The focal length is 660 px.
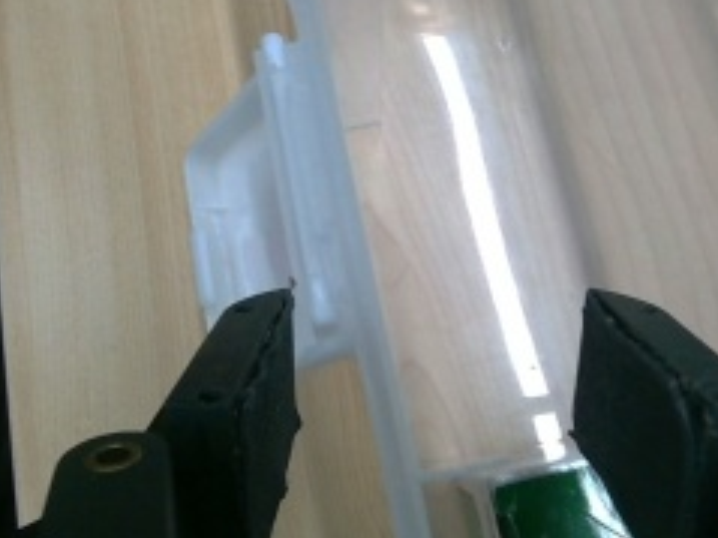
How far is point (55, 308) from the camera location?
0.222 m

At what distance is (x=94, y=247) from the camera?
22.8 cm

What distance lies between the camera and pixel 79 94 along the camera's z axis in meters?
0.245

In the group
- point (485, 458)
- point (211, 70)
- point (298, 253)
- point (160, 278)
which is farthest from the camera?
point (211, 70)

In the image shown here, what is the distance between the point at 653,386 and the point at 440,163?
162 mm

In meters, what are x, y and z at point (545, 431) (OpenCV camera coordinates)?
(0.059, 0.052, 0.204)

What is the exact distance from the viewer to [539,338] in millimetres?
212

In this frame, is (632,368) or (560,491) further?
(560,491)

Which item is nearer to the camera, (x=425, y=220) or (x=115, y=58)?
(x=425, y=220)

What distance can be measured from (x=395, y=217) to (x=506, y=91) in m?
0.063

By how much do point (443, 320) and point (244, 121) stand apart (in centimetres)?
9.4

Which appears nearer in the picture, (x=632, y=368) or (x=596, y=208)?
(x=632, y=368)

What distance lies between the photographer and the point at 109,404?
212 millimetres

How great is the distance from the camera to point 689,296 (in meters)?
0.214

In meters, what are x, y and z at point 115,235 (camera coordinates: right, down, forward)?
(-0.083, -0.011, 0.229)

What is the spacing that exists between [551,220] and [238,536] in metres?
0.177

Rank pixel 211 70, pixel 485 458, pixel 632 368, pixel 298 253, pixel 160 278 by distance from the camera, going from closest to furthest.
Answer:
pixel 632 368 → pixel 298 253 → pixel 485 458 → pixel 160 278 → pixel 211 70

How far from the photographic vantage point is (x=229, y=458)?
70 millimetres

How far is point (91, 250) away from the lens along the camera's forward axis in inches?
8.96

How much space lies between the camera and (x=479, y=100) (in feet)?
0.779

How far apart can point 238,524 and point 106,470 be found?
0.016 m

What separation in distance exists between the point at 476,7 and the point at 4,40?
0.584 feet

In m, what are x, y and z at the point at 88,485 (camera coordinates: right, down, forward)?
(-0.026, 0.021, 0.063)
